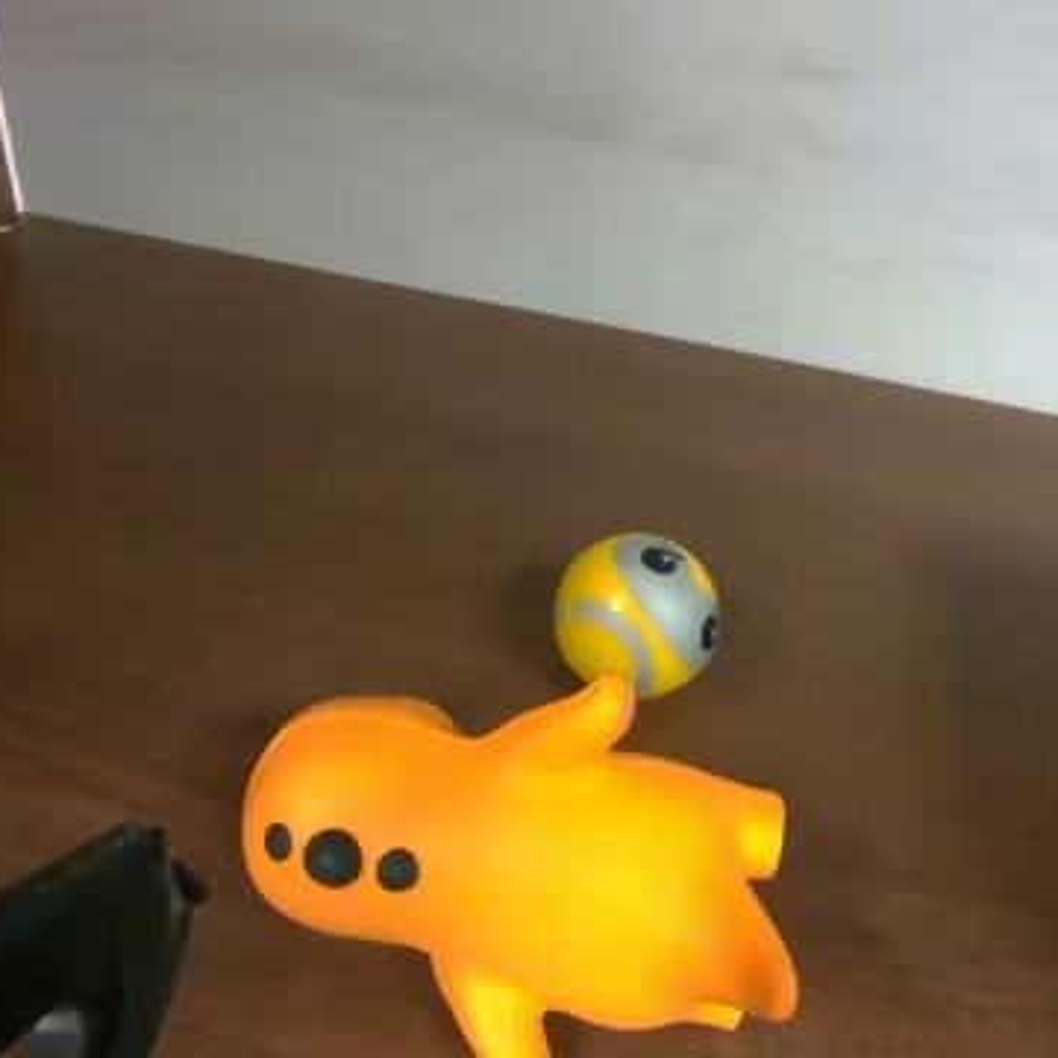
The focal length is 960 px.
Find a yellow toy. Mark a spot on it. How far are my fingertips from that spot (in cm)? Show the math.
Where the fingertips would meet: pixel (635, 868), depth ≈ 9.5 cm
Yellow toy: pixel (545, 856), depth ≈ 22.2 cm
Ahead = object depth - fingertip depth = 22.2 - 9.5 = 12.7 cm
Right of the fingertips ≈ -2.2 cm
Down from the fingertips ≈ 4.2 cm
Distance = sqrt(ahead^2 + right^2 + down^2) = sqrt(12.7^2 + (-2.2)^2 + 4.2^2) = 13.6 cm
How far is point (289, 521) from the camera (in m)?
0.409
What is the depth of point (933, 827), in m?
0.317
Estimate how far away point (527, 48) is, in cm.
54.7
